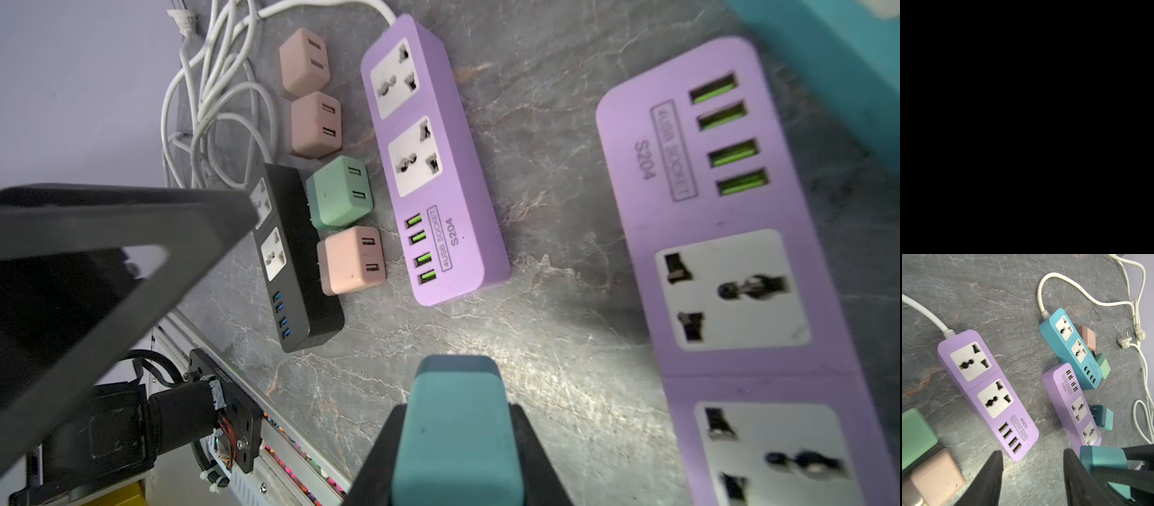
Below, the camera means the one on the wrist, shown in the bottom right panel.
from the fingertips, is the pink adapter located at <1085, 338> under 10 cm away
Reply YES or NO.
NO
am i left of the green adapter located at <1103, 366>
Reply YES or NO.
YES
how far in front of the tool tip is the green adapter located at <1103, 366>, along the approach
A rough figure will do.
9 in
